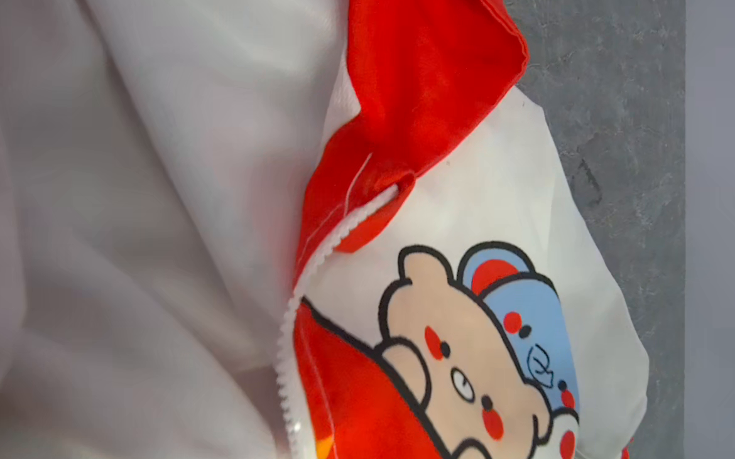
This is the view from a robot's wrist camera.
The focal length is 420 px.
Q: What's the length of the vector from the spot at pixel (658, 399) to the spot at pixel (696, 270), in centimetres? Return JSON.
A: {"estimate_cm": 15.8}
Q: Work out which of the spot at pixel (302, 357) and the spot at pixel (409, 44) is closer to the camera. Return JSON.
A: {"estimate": "spot at pixel (302, 357)"}
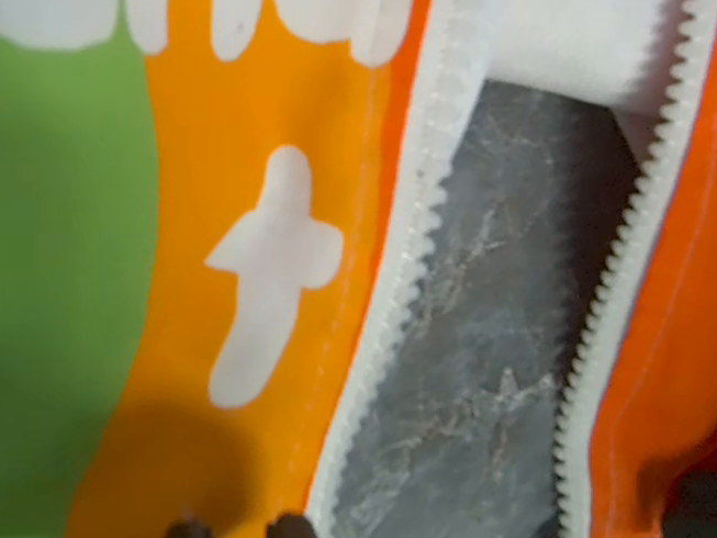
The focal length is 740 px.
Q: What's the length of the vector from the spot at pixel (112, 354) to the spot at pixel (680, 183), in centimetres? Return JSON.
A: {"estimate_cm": 10.8}
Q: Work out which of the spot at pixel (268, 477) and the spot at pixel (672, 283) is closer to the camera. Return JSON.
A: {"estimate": "spot at pixel (268, 477)"}
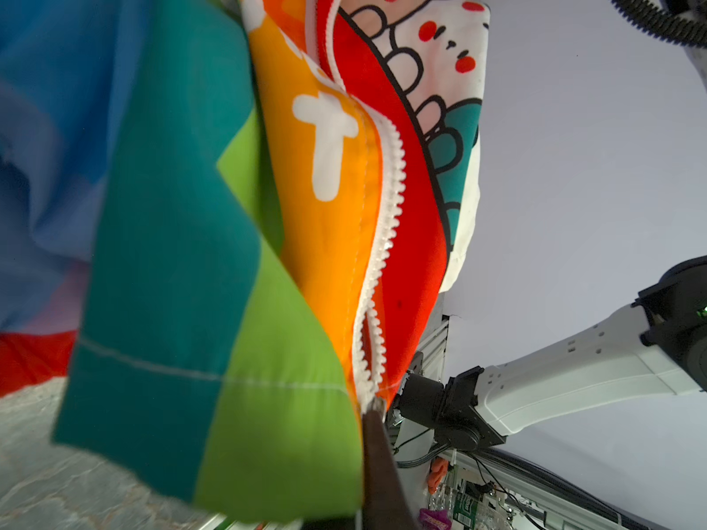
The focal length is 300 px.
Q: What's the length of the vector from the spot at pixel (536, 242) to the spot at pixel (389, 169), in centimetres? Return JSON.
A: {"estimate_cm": 65.1}
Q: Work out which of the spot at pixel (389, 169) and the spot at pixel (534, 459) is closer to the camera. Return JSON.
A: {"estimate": "spot at pixel (389, 169)"}
